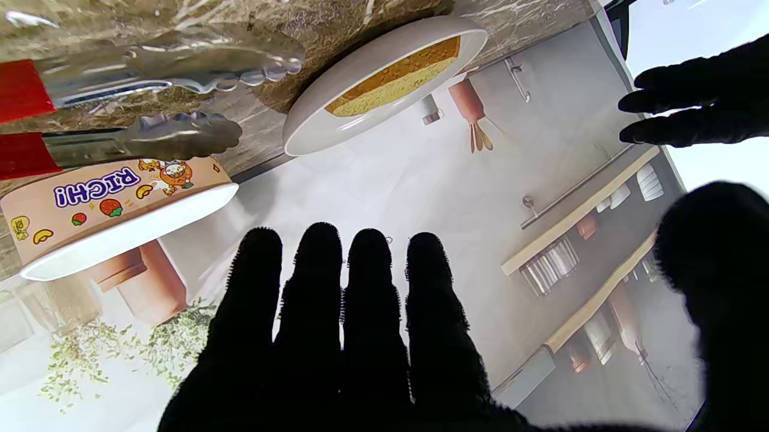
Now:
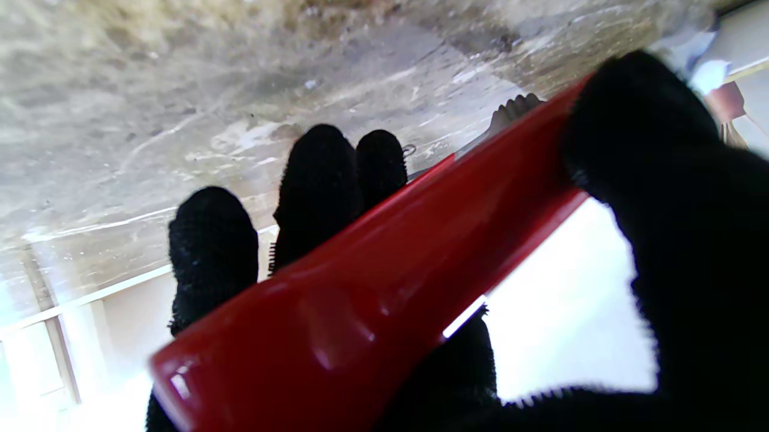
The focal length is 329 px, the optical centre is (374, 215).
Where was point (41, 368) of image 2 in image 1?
out of view
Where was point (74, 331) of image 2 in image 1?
out of view
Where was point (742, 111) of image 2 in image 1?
[488, 115]
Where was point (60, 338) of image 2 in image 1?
out of view
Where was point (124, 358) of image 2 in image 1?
out of view
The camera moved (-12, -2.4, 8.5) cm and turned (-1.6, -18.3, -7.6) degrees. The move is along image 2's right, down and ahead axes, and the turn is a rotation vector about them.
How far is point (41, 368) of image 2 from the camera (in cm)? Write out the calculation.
In image 1: out of view, so can't triangulate
Estimated depth ~ 55.9 cm
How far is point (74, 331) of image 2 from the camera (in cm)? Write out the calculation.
In image 1: out of view, so can't triangulate
Estimated depth ~ 56.0 cm
